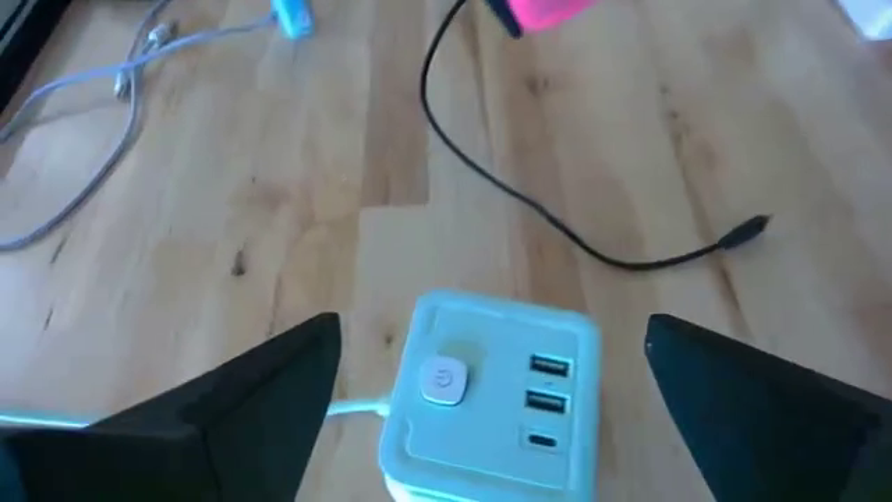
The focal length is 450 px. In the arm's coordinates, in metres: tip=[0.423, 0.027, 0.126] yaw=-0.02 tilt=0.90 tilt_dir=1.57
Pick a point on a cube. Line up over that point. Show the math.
Cube: pixel (491, 393)
Going straight down, the gripper lands at: (483, 386)
Offset right in the image ≈ 0.002 m
Offset up in the image ≈ -0.002 m
Image right, in the arm's axes = (cos(yaw), sin(yaw)) = (cos(-0.02), sin(-0.02)) = (1.000, -0.020)
Image up, in the arm's axes = (-sin(yaw), cos(yaw)) = (0.020, 1.000)
Move = offset right × image right + offset up × image up = 0.002 × (1.000, -0.020) + (-0.002) × (0.020, 1.000) = (0.002, -0.002) m
Target = tip + move = (0.423, 0.027) + (0.002, -0.002) = (0.425, 0.025) m
Length of the move = √(0.002² + (-0.002)²) = 0.003 m
Lined up before the move (within 0.02 m)? 0.003 < 0.02, so yes
